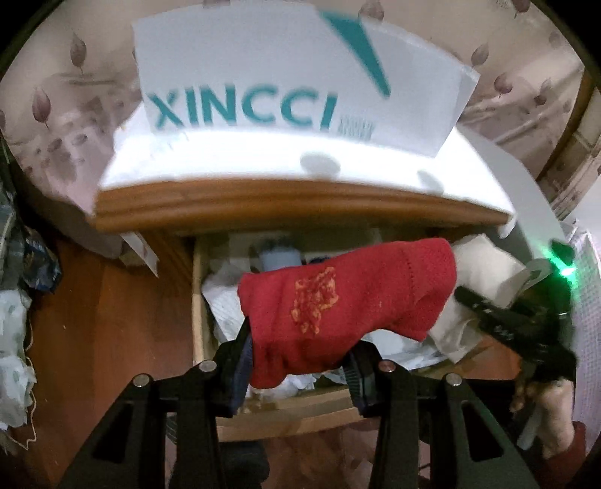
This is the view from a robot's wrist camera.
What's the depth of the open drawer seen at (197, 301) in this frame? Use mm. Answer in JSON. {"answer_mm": 259}
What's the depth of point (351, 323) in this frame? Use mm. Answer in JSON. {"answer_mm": 90}
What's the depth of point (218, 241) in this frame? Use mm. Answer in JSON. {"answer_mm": 370}
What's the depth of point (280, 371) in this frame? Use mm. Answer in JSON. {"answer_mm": 101}
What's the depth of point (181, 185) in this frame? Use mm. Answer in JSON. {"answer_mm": 141}
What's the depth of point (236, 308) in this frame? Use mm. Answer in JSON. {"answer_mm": 244}
